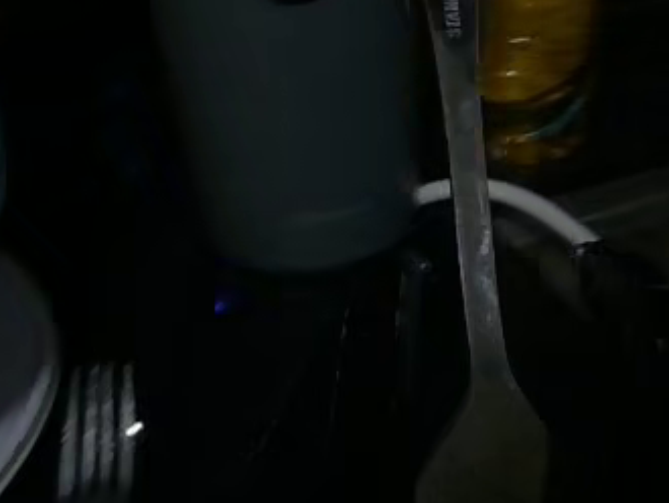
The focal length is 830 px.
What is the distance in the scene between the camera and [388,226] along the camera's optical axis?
1.302ft

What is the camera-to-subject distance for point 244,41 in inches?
12.56

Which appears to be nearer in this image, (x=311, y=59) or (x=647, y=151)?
(x=311, y=59)

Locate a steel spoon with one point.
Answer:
(479, 286)

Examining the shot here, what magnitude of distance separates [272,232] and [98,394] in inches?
4.00

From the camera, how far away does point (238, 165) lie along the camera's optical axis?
0.362 metres

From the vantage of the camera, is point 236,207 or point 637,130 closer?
point 236,207

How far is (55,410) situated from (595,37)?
337mm

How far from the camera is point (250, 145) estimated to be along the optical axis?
352 mm

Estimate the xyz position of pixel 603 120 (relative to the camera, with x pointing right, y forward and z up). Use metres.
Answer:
(0.170, 0.501, 0.083)

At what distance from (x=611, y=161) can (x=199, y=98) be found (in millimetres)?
256

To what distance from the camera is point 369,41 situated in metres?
0.332

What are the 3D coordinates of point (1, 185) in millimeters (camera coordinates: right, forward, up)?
(-109, 280, 23)

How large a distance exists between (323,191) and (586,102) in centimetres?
19.7

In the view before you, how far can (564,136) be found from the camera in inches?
18.73

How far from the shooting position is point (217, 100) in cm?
34.3

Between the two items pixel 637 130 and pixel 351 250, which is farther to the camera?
pixel 637 130

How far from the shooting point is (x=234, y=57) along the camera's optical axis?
32.5 centimetres
